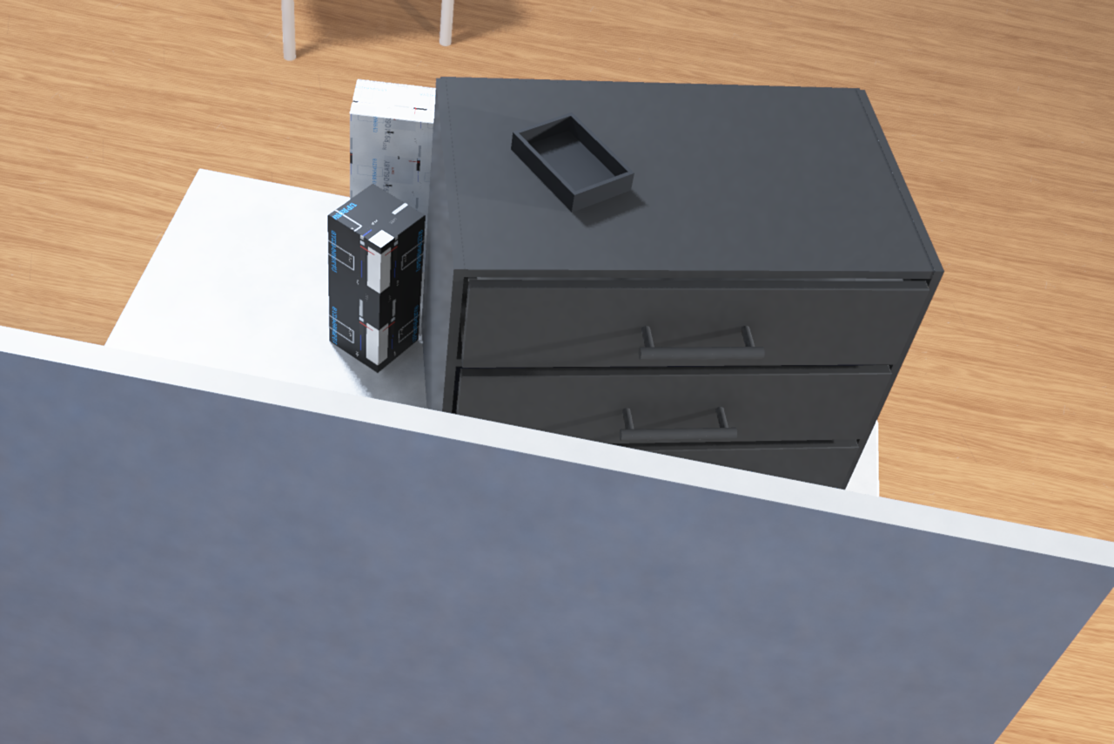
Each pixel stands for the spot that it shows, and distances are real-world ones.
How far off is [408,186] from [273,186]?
0.850 ft

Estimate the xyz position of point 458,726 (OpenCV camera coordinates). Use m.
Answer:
(-0.083, 0.296, 1.121)

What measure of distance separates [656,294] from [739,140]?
22.5 cm

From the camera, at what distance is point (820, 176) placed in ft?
4.210

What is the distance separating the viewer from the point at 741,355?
1.193 m

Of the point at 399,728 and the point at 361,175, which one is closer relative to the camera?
the point at 399,728

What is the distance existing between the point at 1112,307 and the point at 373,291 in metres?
2.033

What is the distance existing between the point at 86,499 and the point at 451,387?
384 millimetres

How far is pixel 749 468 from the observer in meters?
1.381

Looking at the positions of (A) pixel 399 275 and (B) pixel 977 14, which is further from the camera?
(B) pixel 977 14

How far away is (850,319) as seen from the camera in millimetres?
1227

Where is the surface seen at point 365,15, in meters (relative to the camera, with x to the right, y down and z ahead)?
(-0.475, -0.881, 3.310)

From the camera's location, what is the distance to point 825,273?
1.196m

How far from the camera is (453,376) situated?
1.240 meters

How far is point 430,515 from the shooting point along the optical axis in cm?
91.0

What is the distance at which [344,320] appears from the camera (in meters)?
1.494
